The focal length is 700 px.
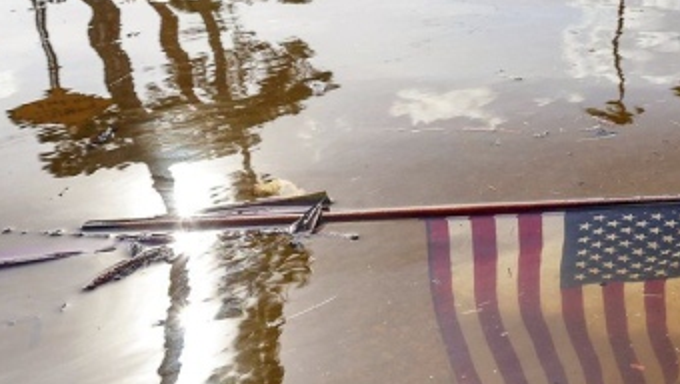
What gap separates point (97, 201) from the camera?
2290 mm

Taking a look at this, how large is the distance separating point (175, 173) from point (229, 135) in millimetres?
275

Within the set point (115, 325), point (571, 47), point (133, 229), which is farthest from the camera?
point (571, 47)

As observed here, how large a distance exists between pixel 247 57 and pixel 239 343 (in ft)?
6.06

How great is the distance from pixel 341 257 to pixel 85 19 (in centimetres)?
258

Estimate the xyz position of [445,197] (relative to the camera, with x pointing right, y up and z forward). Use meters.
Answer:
(0.32, -0.01, 2.09)

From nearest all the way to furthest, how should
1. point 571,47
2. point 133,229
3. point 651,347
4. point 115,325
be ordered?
1. point 651,347
2. point 115,325
3. point 133,229
4. point 571,47

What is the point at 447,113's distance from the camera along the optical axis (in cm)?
259

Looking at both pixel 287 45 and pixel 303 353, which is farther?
pixel 287 45

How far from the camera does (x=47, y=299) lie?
75.2 inches

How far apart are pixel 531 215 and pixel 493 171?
0.29 metres

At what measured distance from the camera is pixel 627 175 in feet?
6.80

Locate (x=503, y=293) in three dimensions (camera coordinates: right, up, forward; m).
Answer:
(0.39, -0.24, 1.69)

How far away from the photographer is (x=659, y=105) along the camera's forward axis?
245 centimetres

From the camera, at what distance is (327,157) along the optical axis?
7.84ft

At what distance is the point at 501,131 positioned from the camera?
241 cm

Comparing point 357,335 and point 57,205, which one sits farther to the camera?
point 57,205

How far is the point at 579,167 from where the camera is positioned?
2139mm

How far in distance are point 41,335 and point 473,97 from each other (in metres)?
1.61

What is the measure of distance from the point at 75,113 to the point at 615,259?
207cm

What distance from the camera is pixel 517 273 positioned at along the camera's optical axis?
5.70 ft

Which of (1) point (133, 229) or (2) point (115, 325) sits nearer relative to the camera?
(2) point (115, 325)

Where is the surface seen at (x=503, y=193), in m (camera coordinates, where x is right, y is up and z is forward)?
(0.49, -0.01, 2.06)
